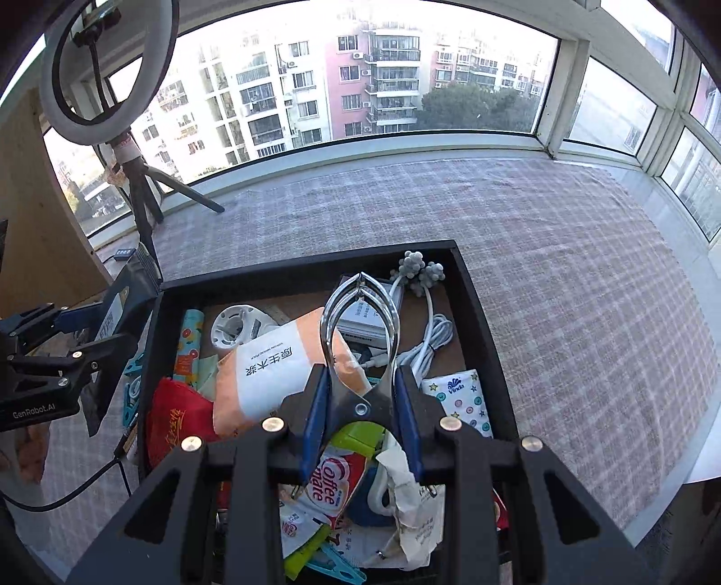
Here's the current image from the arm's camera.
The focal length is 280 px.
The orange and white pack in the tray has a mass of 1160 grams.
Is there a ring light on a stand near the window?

Yes, a ring light stands by the window on the left.

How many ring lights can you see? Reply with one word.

One

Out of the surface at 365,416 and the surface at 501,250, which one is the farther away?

Of the surface at 365,416 and the surface at 501,250, the more distant from the viewpoint is the surface at 501,250.

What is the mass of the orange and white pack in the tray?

The orange and white pack has a mass of 1160 grams.

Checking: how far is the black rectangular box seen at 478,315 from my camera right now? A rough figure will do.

The black rectangular box seen at 478,315 lies at roughly 0.24 m from the camera.

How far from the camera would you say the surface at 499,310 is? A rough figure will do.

Seen from the camera, the surface at 499,310 lies at a depth of 0.29 m.

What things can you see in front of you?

I can see a black tray holding an orange and white tissue pack, a red packet, a coiled white cable, a roll of tape and other small items, with a ring light and windows behind it.

